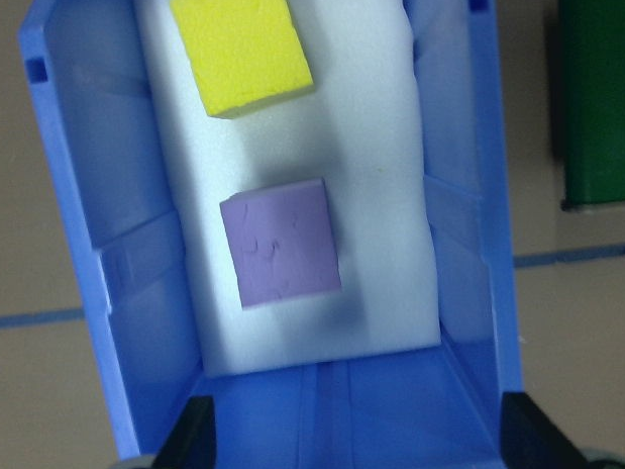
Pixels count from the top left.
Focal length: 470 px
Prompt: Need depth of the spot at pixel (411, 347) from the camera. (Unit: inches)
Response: ~12.5 in

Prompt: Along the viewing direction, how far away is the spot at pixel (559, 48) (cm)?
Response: ~26.3 cm

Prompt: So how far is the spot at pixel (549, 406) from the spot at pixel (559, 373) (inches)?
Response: ~1.1 in

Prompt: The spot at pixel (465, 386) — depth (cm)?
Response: ~26.4 cm

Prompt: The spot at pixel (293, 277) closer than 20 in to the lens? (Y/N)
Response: Y

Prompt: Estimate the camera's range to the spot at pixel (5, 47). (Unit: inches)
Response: ~12.5 in

